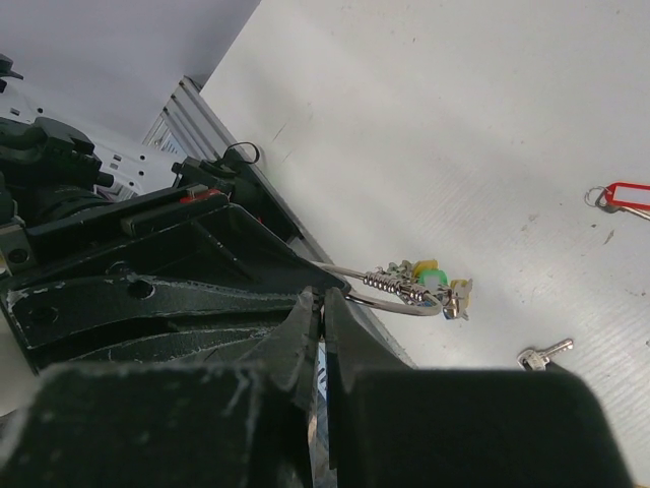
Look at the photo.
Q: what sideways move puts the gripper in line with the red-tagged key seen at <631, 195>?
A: 11.1 inches to the right
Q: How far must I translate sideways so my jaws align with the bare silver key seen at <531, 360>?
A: 8.0 inches to the right
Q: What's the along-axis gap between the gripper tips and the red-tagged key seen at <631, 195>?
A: 7.3 inches
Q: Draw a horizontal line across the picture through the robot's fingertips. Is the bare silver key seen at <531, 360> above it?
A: no
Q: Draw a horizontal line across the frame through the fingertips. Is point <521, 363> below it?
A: yes
